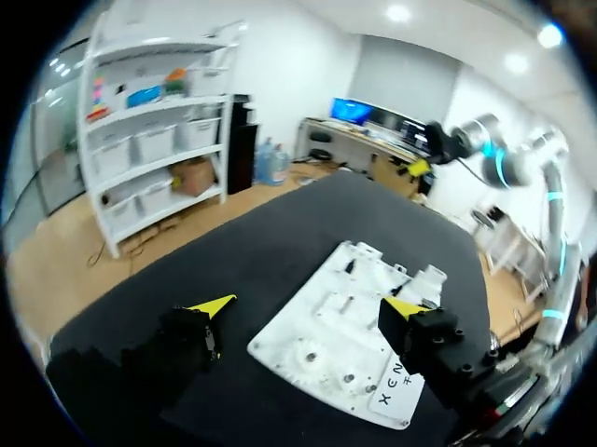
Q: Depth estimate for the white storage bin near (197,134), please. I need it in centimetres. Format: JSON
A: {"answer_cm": 115.1}
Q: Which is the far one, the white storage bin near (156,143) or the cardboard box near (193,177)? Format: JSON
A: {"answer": "cardboard box"}
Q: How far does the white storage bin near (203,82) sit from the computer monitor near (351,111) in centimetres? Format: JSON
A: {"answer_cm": 234.0}
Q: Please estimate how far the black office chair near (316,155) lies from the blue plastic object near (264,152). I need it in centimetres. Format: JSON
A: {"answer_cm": 59.8}
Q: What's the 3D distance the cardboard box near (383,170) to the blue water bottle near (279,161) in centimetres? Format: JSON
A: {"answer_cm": 104.4}
